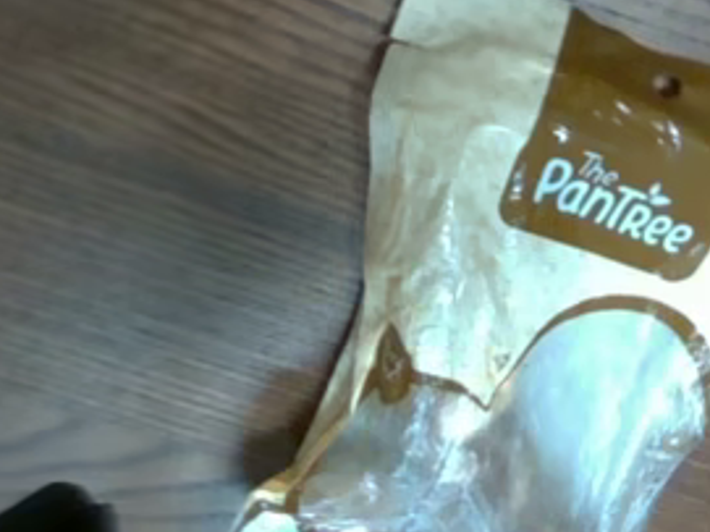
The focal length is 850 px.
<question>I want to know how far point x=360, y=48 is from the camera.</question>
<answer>23.6 centimeters</answer>
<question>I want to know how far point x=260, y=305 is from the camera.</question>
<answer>26.6 centimeters</answer>
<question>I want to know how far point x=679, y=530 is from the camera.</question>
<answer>29.7 centimeters</answer>
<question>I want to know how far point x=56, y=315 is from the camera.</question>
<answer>26.8 centimeters</answer>
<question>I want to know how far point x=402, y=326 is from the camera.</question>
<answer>23.5 centimeters</answer>
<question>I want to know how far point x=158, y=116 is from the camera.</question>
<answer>24.4 centimeters</answer>
